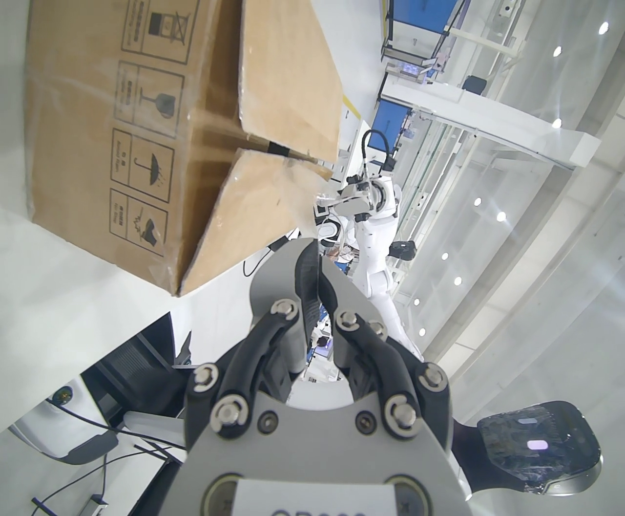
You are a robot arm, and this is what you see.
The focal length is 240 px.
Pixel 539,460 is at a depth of 390 mm.
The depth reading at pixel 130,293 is 327 mm.
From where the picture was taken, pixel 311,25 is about 184 mm away.
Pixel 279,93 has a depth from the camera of 156 mm.
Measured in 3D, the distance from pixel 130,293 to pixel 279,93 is 343 mm.
